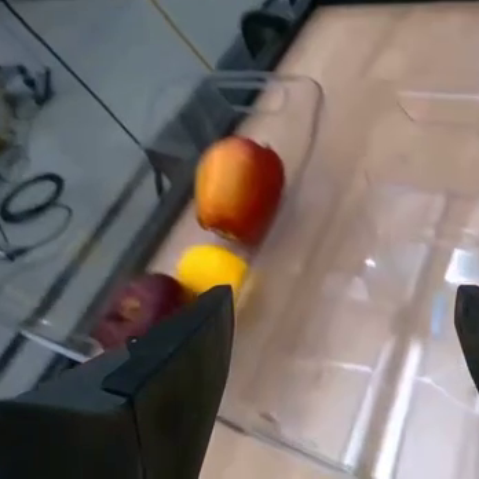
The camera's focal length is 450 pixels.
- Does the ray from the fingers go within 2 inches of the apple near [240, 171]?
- No.
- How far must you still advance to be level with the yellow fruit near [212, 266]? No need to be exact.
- 9 inches.
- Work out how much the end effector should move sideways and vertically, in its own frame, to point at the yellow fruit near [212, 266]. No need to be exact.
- Left: 3 inches; down: 3 inches.
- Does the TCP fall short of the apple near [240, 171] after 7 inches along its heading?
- Yes.
